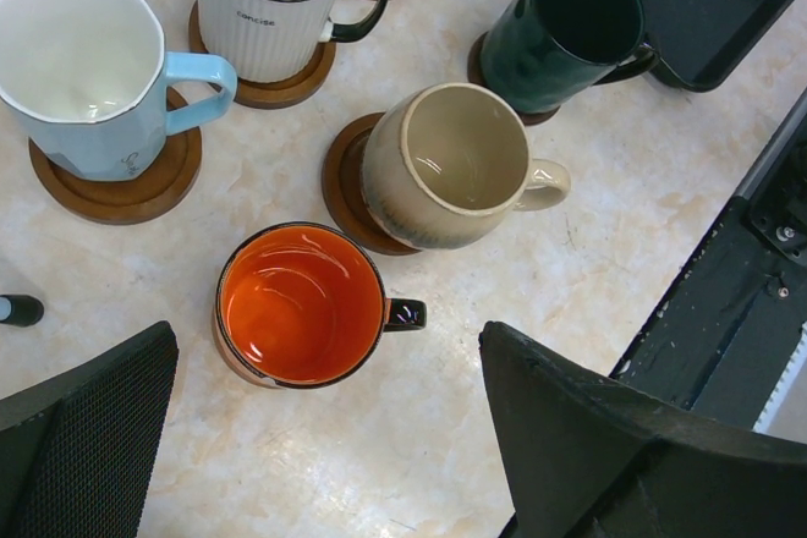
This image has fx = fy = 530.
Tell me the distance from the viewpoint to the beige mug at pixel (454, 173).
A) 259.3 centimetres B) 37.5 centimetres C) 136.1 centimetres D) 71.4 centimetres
B
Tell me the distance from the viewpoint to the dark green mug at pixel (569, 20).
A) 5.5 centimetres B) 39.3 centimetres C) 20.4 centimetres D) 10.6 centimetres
B
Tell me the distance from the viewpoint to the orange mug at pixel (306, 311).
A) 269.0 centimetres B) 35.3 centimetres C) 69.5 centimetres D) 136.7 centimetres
B
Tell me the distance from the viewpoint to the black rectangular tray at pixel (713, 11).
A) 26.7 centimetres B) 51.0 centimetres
B
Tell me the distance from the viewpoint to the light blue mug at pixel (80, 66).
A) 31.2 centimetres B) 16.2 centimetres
A
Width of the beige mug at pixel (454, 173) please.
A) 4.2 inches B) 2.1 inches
A
